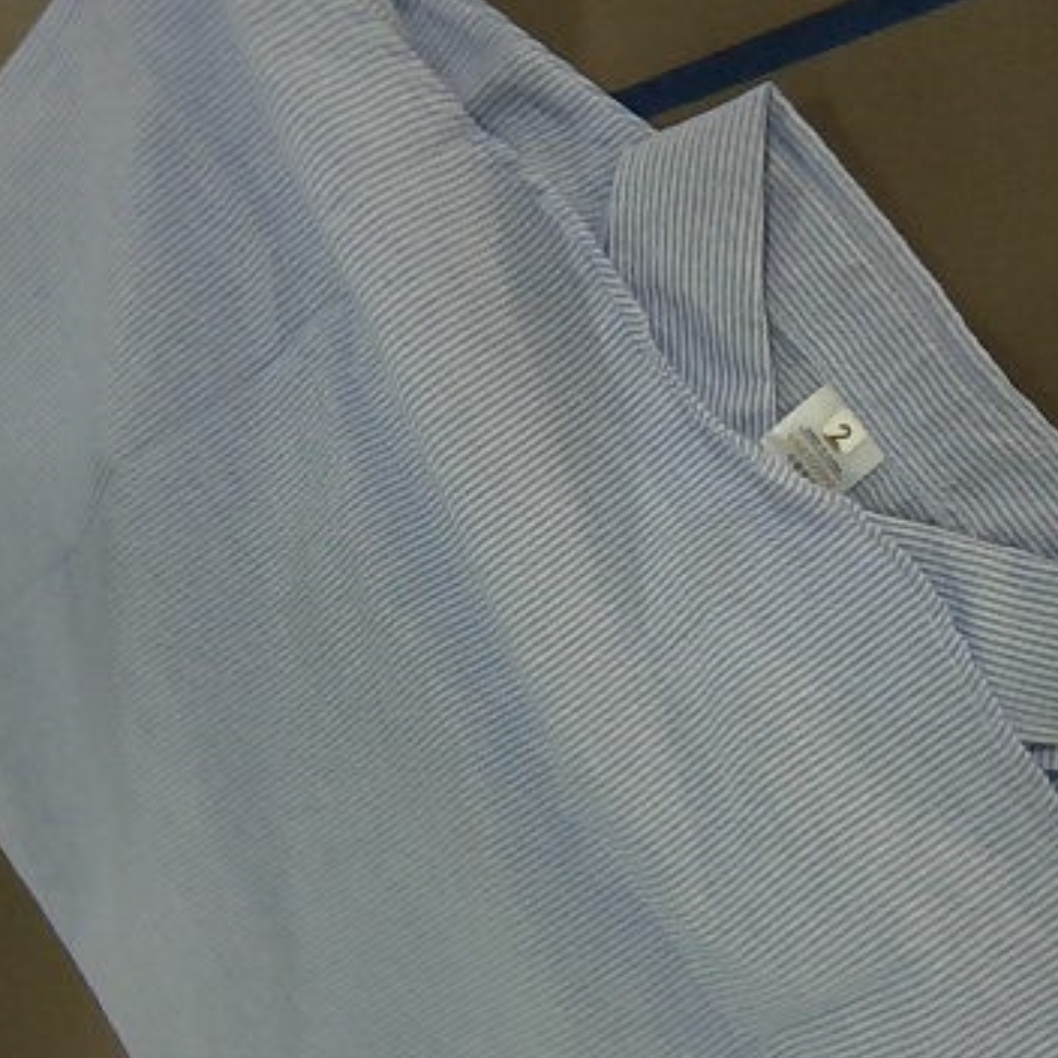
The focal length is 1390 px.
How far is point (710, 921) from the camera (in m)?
0.344
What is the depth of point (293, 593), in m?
0.406
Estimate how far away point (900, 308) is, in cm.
34.2
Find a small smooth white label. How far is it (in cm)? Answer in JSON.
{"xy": [825, 437], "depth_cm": 34.4}
